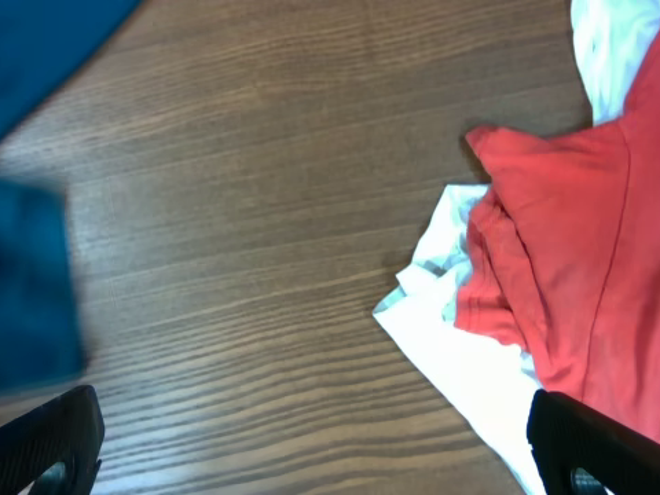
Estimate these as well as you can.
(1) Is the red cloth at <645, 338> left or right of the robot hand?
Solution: For the red cloth at <645, 338>, it's right.
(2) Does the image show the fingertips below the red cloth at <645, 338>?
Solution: Yes.
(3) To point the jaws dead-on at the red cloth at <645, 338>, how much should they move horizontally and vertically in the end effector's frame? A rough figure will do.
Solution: It's 21 cm right and 10 cm down.
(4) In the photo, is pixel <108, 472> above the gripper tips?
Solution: No.
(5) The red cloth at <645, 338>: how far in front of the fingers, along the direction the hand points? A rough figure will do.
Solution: Looks like 17 cm.
